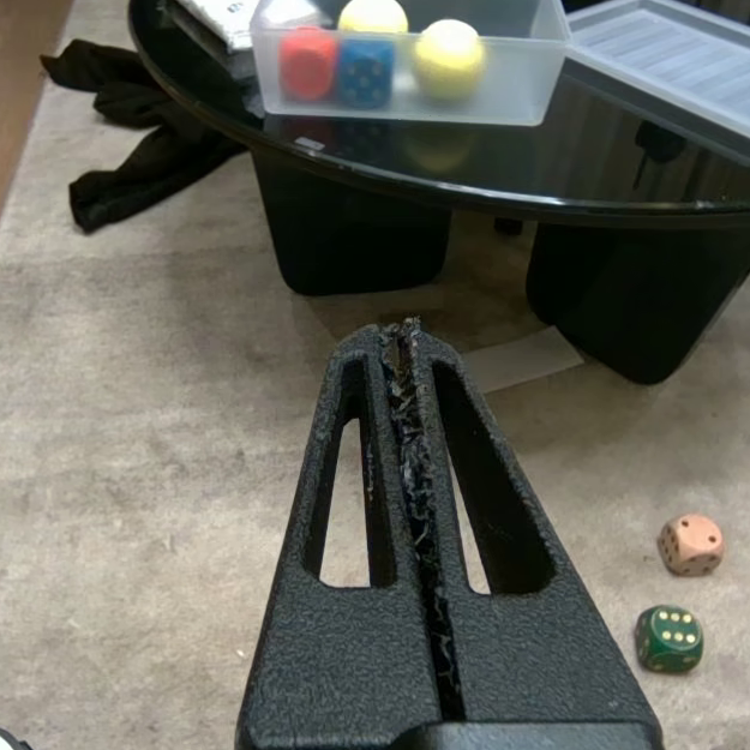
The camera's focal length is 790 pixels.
Q1. Which side edge, right or left, would the cream die @ (689, 543) leave the frame through if it took the longest horizontal path out?
A1. Left.

Q2. Compared with panning left, does panning the camera right carry more or less chance of the dark green die @ (670, 637) blocking the middle of the view?
A2. More.

